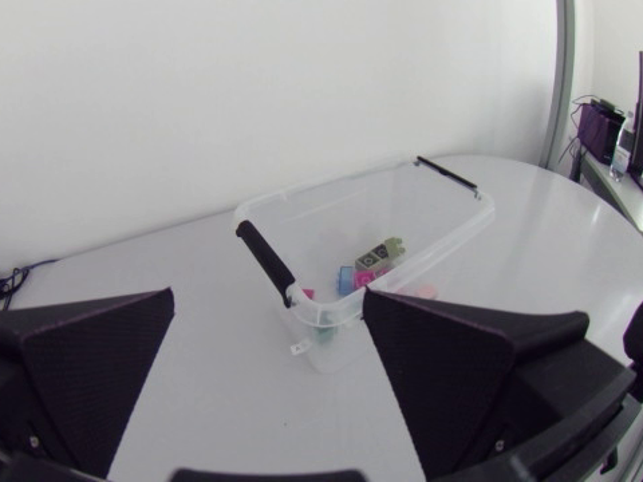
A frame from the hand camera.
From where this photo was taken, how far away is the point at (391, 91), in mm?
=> 665
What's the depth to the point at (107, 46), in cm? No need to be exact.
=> 35
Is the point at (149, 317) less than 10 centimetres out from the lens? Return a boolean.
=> True
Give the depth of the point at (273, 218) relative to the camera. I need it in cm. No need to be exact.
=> 37
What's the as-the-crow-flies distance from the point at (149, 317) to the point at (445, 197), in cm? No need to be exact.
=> 41
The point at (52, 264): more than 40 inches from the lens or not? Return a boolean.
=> False
